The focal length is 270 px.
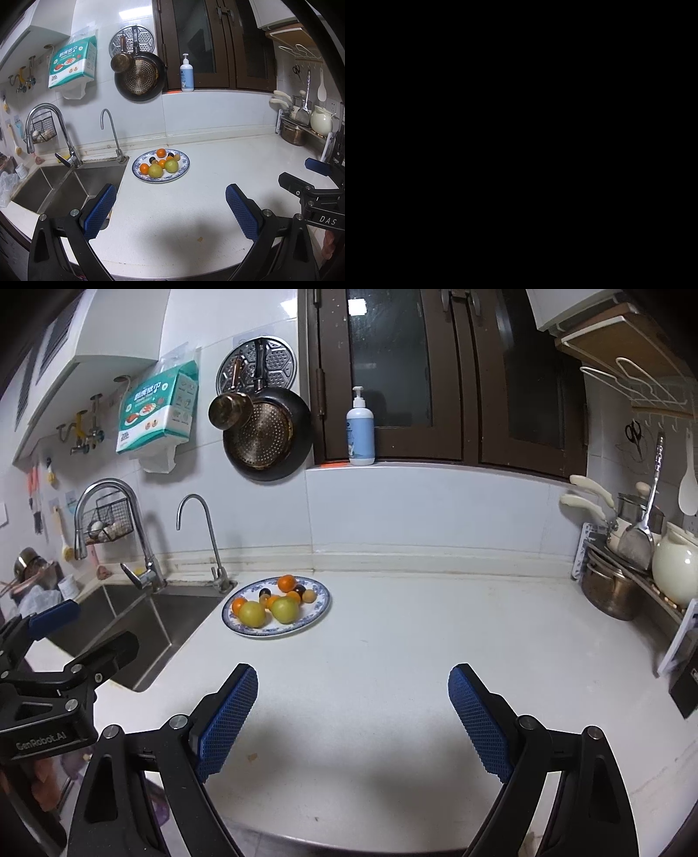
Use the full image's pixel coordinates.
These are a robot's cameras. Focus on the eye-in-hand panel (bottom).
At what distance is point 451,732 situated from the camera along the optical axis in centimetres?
26.5

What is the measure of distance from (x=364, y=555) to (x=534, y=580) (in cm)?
43.7

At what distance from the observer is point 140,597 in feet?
2.03

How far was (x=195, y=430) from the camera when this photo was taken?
0.52 metres

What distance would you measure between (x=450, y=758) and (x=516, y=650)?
0.23m

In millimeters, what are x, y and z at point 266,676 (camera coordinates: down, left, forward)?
(125, 125, 360)

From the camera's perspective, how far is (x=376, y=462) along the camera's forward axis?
573 mm

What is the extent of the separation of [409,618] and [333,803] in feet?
1.10

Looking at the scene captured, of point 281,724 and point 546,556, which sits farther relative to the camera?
point 546,556

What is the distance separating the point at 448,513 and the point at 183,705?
62.2 centimetres

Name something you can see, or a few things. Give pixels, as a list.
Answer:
- metal pot (609, 590)

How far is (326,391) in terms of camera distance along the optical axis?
0.51 meters

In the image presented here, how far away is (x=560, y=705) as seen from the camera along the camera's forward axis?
263mm

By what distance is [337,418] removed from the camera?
54.6 cm

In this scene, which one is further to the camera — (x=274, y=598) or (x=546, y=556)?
(x=546, y=556)

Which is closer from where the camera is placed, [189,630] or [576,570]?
[189,630]

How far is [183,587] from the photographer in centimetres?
65.4

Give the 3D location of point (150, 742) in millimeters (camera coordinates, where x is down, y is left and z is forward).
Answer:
(49, 65, 57)
